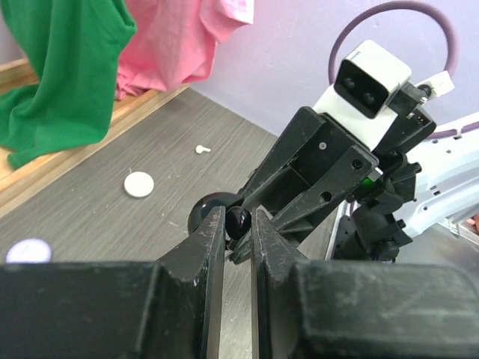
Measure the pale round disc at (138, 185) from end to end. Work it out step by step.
True size: about 5.0 cm
Edges: (123, 185), (153, 185)
Size in pixels = 153 - 123 = 30 px
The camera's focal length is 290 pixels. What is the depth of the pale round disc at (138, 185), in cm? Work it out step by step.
Distance = focal length * true size / size in pixels = 290 * 5.0 / 30 = 48.3 cm
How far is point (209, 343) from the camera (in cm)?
7.8
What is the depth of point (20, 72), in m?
0.56
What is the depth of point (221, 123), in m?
0.72
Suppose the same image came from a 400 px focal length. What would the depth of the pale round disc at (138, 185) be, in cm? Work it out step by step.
Distance = focal length * true size / size in pixels = 400 * 5.0 / 30 = 66.7 cm
